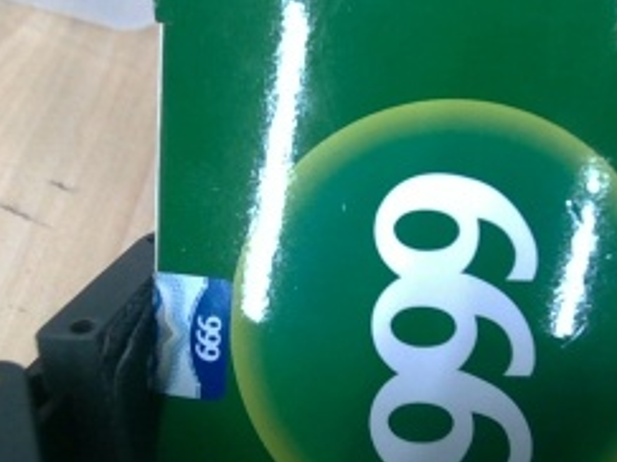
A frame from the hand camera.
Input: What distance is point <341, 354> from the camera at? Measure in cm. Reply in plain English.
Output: Point <341, 354> has a depth from the camera of 7.1 centimetres.
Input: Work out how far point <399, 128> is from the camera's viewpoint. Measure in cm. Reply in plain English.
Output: The range from the camera to point <399, 128> is 6.9 centimetres.
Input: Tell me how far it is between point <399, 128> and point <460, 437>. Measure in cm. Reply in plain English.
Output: The direct distance between point <399, 128> and point <460, 437> works out to 4.0 centimetres.
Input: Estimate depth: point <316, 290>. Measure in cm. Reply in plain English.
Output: Point <316, 290> is at a depth of 7.1 centimetres.
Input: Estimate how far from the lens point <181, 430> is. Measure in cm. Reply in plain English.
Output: The distance between the lens and point <181, 430> is 7.6 centimetres.
